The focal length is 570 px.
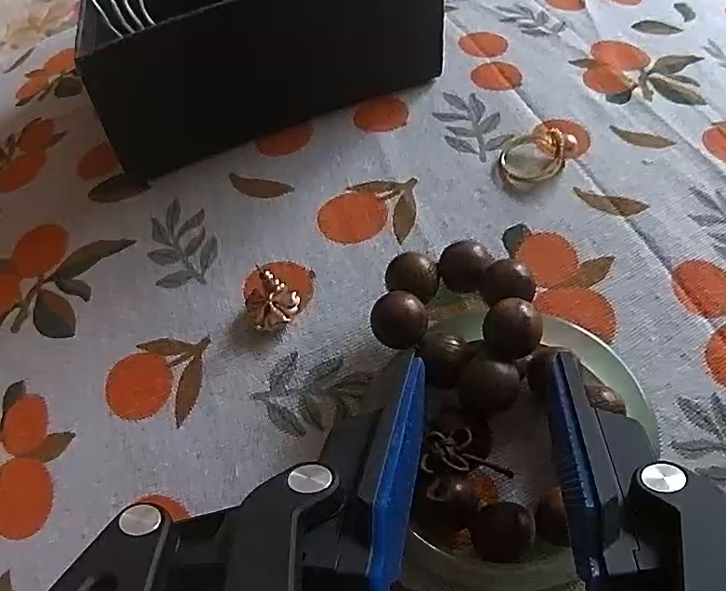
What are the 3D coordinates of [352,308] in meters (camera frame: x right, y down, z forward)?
(-0.003, 0.003, 0.159)

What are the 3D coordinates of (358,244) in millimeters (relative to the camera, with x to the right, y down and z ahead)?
(-1, -15, 171)

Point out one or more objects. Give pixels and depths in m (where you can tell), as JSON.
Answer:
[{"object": "wooden bead bracelet", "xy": [468, 330]}, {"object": "small gold earring", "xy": [272, 302], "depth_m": 0.156}, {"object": "open black box", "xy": [268, 23], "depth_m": 0.165}, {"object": "gold ring", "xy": [538, 153]}]

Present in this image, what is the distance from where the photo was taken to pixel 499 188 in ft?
0.581

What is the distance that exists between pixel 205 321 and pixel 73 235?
70 mm

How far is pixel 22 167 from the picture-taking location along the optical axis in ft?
0.703

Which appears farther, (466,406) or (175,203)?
(175,203)

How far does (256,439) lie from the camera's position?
5.54 inches

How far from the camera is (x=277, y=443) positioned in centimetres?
14.0

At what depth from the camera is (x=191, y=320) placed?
6.41 inches

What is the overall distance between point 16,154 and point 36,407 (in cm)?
13.0

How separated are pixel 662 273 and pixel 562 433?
0.085 meters

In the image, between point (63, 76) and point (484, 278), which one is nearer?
point (484, 278)

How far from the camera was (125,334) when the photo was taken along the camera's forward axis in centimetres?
16.2

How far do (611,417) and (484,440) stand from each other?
3.7 centimetres

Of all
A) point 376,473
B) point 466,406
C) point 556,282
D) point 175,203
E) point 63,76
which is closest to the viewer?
point 376,473

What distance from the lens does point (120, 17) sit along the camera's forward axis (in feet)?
0.636

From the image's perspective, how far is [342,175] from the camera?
0.188 metres
